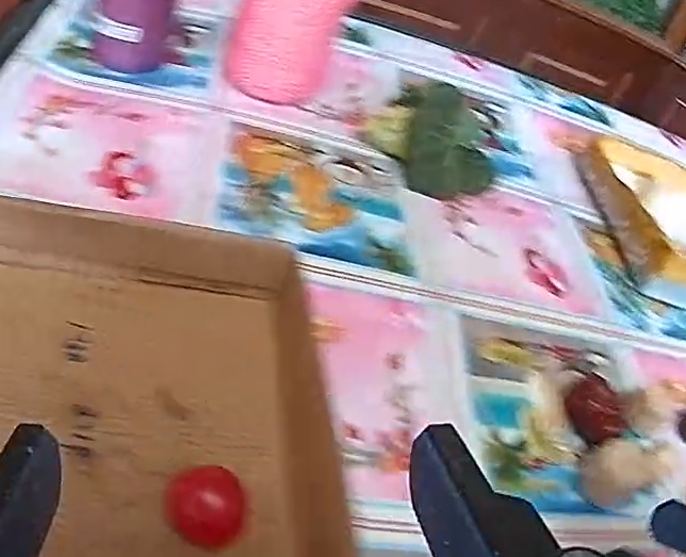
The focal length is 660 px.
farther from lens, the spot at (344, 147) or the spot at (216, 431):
the spot at (344, 147)
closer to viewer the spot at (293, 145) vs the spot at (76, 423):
the spot at (76, 423)
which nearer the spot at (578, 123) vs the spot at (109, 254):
the spot at (109, 254)
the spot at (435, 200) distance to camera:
47.0 cm
